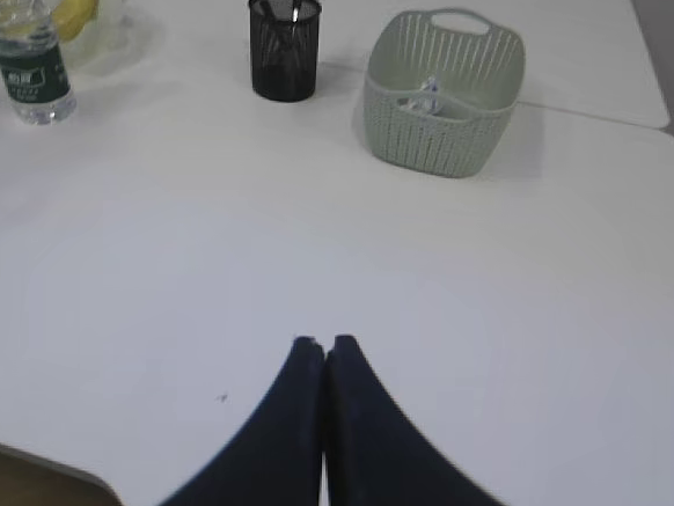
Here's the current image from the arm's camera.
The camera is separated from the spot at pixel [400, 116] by 21.2 in.
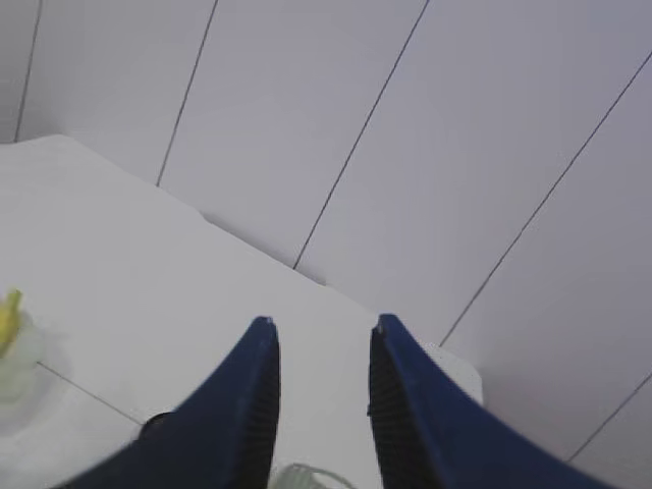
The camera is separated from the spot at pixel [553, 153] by 37.5 in.
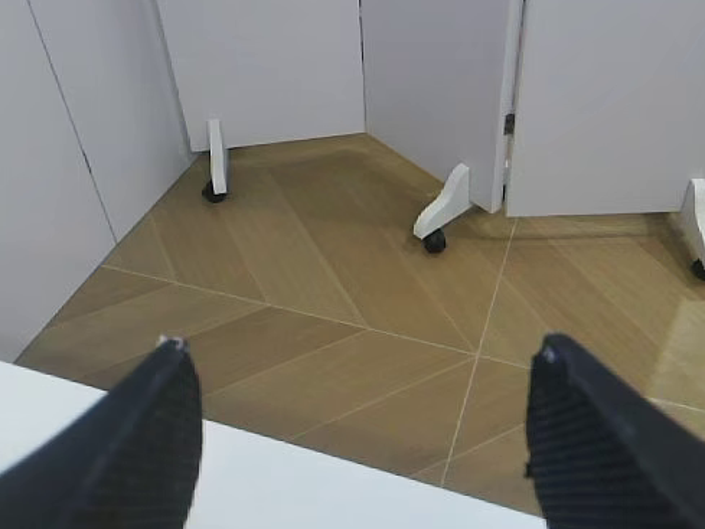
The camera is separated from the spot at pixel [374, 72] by 57.5 in.
